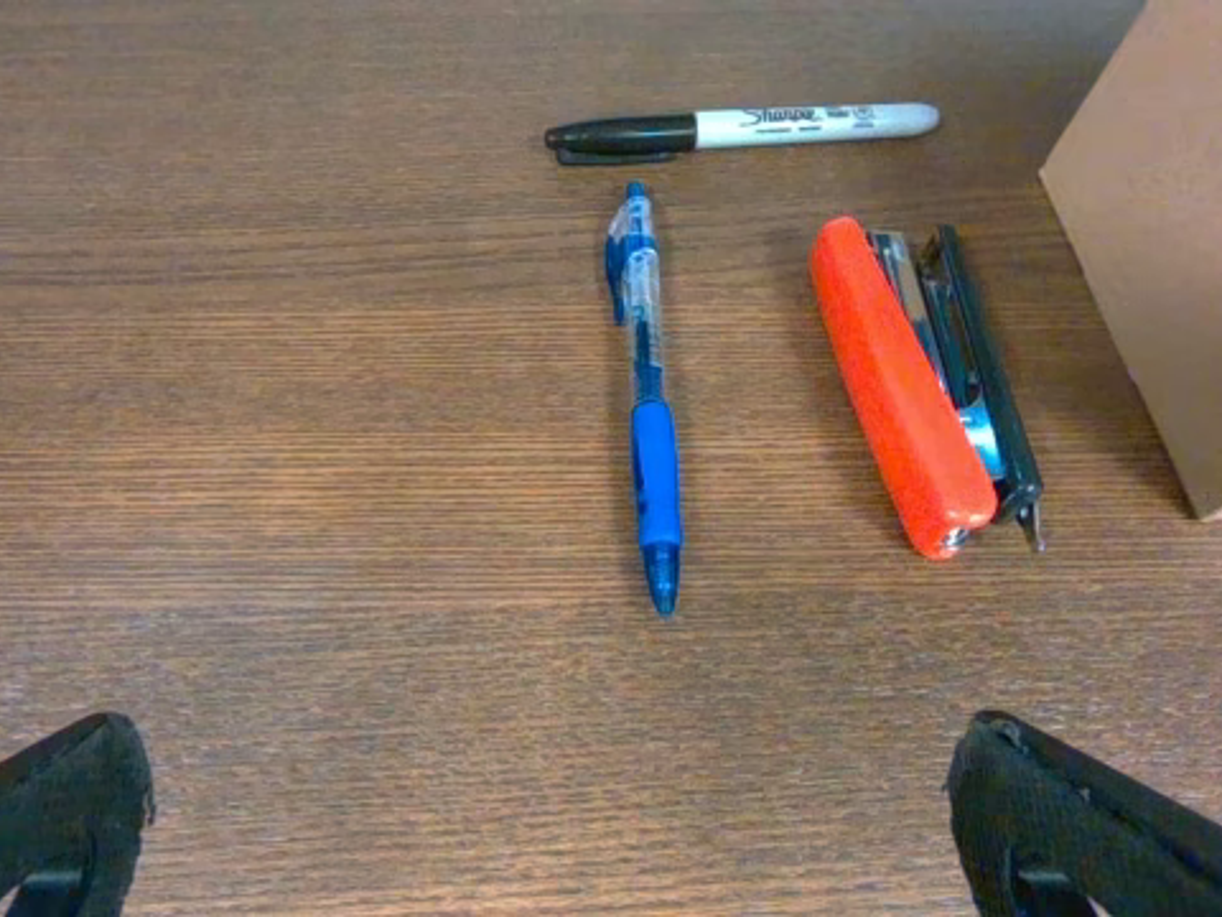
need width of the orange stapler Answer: 4.0 cm
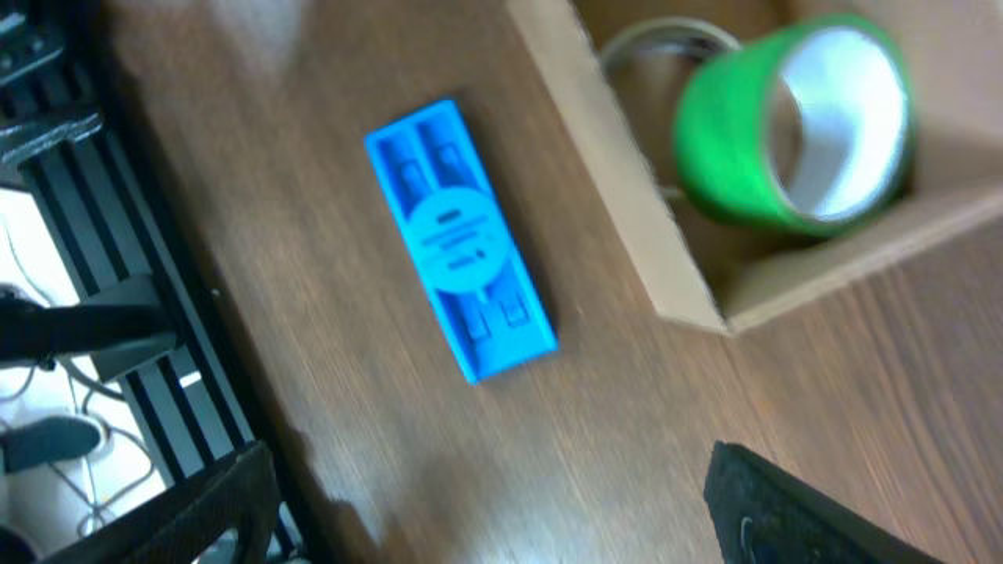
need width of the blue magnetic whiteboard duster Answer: 5.0 cm
